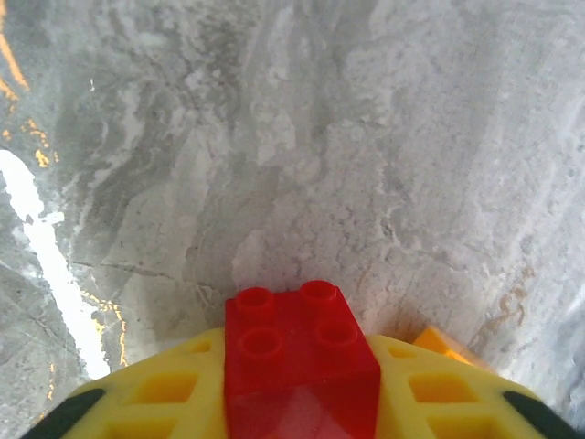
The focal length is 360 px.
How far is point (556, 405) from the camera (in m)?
0.17
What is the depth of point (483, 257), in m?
0.12
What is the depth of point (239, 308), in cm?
8.4
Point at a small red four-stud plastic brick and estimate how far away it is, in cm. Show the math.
Pixel: (303, 369)
Edges: (226, 359), (375, 359)
Apparent span = 375 − 226 = 149 px
Real span ≈ 3.0 cm
Depth = focal length × real span / apparent span = 360 × 3.0 / 149 = 7.2 cm
